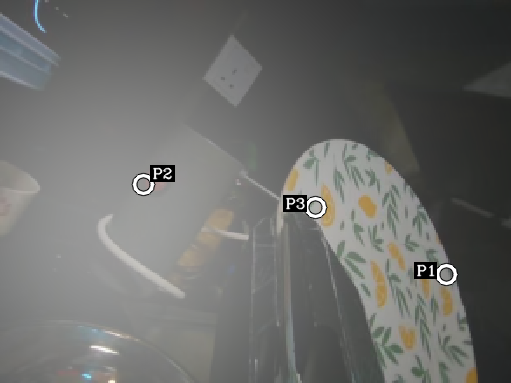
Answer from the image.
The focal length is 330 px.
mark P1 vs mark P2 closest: mark P1
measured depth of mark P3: 15 centimetres
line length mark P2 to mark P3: 35 centimetres
